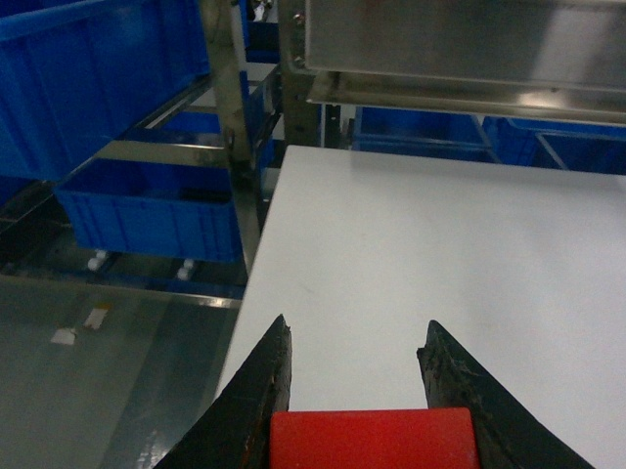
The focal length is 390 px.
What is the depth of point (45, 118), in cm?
43.2
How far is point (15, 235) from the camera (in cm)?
98.1
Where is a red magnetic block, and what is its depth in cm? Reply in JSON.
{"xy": [372, 440], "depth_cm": 6.3}
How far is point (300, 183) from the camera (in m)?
0.43
